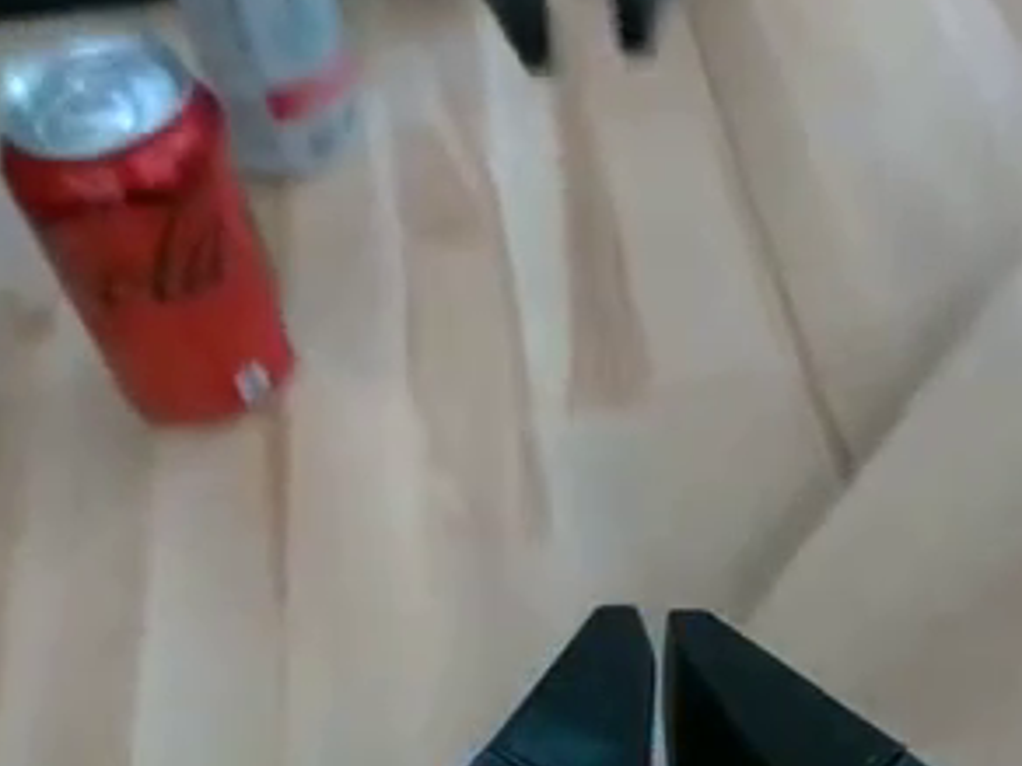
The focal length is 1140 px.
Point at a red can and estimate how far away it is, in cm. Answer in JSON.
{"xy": [110, 127], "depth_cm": 31.3}
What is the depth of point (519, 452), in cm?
39.4
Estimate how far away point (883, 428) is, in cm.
39.4
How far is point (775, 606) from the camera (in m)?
0.306
